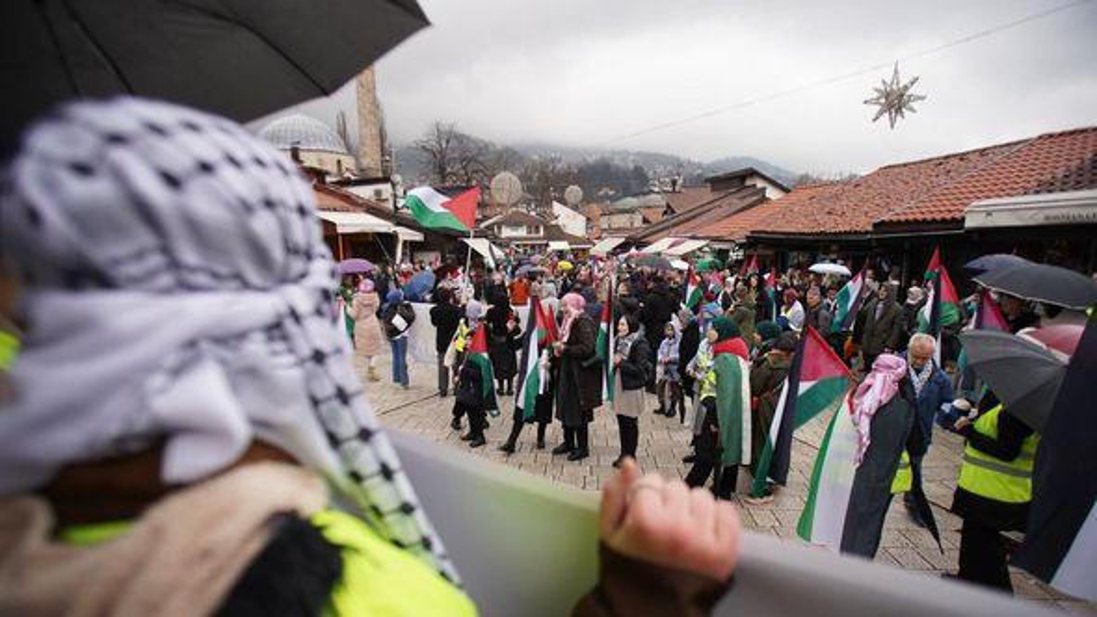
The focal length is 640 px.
- distance between pixel (123, 419) and the black umbrella at (1016, 372): 5.39 metres
- the black umbrella at (1016, 372) distance from viewpoint: 4.56 metres
- closer to camera (pixel (296, 84) vs pixel (261, 238)): pixel (261, 238)
- pixel (123, 419) z-depth: 2.34 metres
- pixel (145, 216) camera distance: 2.35 metres
- distance pixel (145, 216) to pixel (261, 238): 0.40 metres
